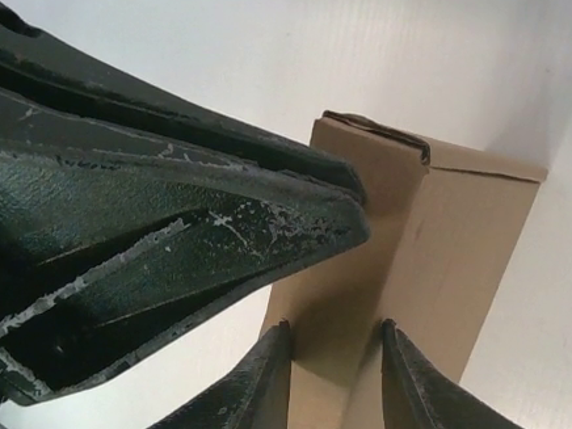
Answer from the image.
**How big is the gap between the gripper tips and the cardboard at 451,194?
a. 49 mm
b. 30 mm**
a.

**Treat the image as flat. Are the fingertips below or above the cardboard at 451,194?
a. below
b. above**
a.

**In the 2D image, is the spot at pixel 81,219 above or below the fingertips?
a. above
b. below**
a.

